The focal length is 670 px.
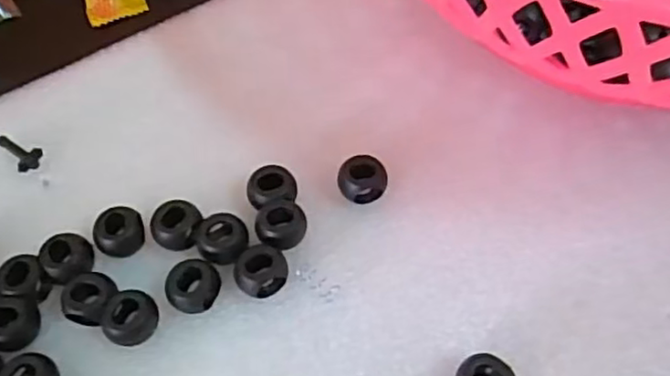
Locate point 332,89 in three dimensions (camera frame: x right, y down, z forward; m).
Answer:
(-0.001, -0.041, 0.277)

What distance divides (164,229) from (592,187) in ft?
0.509

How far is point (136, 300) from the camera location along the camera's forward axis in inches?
8.52

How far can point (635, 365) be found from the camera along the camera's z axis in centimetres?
21.1

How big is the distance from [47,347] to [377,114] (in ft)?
0.485

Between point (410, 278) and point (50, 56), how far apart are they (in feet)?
0.663

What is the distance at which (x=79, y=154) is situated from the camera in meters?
0.262

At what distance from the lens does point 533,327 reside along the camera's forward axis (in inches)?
8.61

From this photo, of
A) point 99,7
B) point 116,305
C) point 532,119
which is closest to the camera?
point 116,305

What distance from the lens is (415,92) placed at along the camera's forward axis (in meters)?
0.274

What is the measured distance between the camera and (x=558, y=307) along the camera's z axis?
0.222m

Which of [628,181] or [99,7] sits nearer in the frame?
[628,181]

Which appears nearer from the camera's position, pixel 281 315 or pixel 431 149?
pixel 281 315

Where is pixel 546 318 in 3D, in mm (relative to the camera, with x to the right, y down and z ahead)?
(70, 43, 220)

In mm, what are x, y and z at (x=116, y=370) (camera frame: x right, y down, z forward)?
(-70, 59, 215)

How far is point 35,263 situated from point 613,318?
7.61 inches

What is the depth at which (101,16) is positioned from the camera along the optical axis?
0.313 m

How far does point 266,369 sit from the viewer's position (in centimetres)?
21.4

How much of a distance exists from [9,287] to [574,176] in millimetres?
202

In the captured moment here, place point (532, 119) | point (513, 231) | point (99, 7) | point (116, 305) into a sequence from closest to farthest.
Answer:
point (116, 305), point (513, 231), point (532, 119), point (99, 7)

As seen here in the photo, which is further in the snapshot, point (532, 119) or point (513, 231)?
point (532, 119)

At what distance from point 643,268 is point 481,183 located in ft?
0.204

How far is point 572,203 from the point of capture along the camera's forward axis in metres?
0.243
